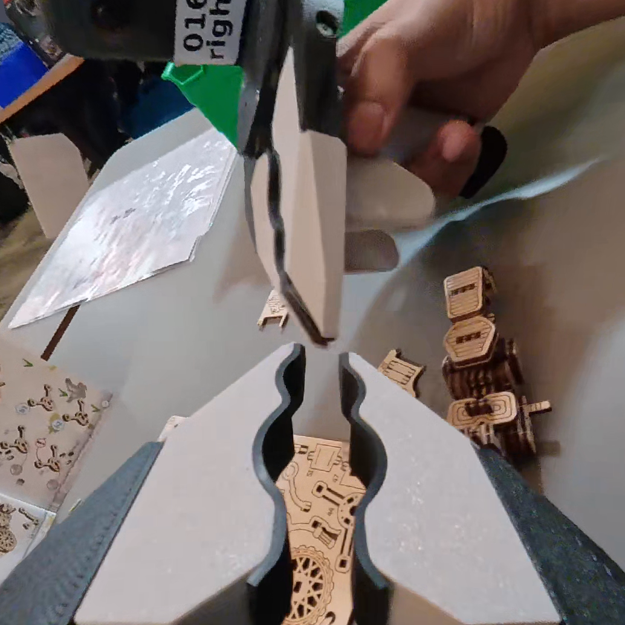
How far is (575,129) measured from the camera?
27.4cm

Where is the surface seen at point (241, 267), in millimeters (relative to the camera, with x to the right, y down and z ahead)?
(-52, -28, 375)

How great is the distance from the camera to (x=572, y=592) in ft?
0.199

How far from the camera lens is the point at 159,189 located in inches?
22.47

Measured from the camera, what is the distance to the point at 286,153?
181 mm

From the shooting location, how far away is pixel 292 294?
16.7cm

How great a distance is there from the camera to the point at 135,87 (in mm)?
2854

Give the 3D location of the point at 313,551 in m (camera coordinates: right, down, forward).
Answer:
(0.000, 0.102, 0.191)

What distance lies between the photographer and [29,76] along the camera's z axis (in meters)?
2.213

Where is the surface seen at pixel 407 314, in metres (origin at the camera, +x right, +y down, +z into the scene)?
(0.049, 0.004, 0.254)

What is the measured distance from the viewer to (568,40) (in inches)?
13.03

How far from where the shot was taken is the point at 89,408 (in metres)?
0.341
